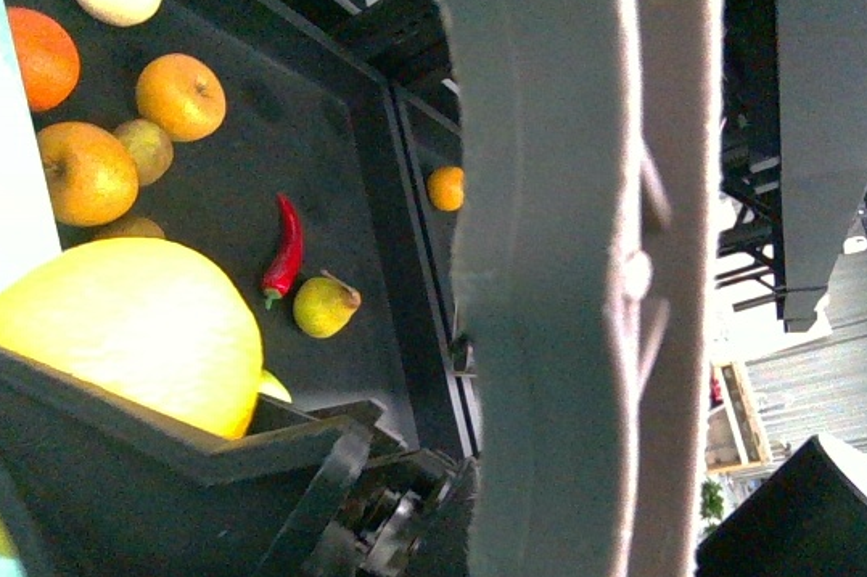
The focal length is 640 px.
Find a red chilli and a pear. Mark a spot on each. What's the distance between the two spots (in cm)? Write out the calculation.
Red chilli: pixel (282, 272), depth ~ 71.9 cm
Pear: pixel (325, 301), depth ~ 73.0 cm
Offset in the image plane ~ 5.7 cm
Depth offset = 73.0 - 71.9 = 1.1 cm
Straight-line distance = sqrt(offset in the image plane**2 + depth offset**2) = sqrt(5.7**2 + 1.1**2) = 5.8 cm
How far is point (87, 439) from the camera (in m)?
0.11
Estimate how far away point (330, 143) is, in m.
0.91
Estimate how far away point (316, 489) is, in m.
0.10
